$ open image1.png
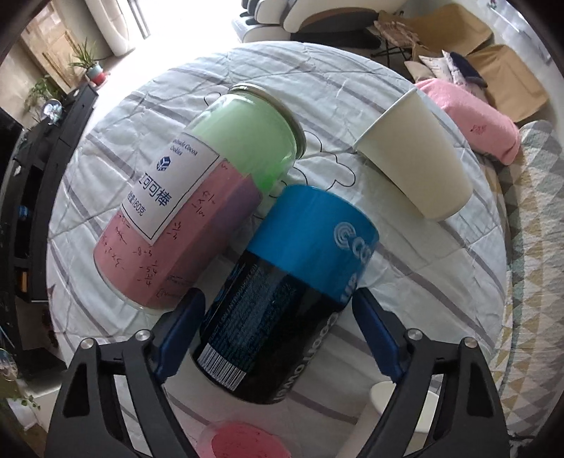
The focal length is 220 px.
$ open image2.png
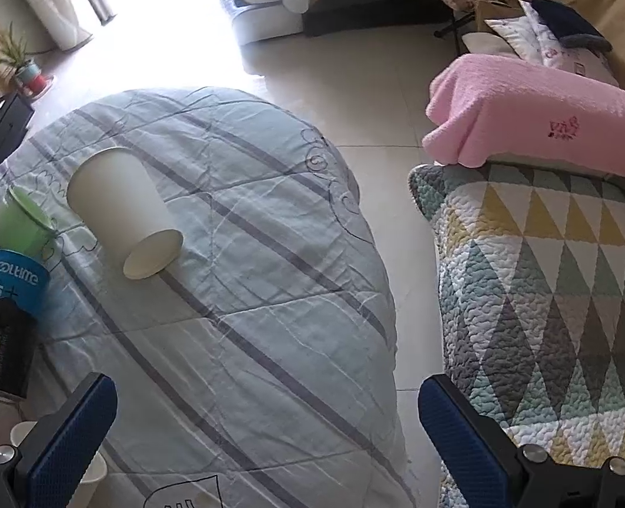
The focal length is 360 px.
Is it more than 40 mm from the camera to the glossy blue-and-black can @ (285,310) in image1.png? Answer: yes
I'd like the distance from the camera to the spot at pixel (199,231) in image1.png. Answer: Roughly 90 mm from the viewpoint.
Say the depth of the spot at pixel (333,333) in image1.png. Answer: Looks like 135 mm.
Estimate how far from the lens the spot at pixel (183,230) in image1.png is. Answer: The depth is 88 mm.
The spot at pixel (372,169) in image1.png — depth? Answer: Depth: 161 mm.
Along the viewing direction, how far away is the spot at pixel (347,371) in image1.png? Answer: Depth: 129 mm.
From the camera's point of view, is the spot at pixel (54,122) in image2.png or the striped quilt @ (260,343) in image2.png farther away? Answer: I'd go with the spot at pixel (54,122) in image2.png.
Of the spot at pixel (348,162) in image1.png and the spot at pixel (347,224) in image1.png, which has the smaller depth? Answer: The spot at pixel (347,224) in image1.png, by the look of it.
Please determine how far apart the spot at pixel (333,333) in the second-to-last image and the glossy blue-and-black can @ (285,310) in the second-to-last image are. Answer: I get 74 mm.
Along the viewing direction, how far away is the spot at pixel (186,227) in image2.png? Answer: The depth is 273 mm.
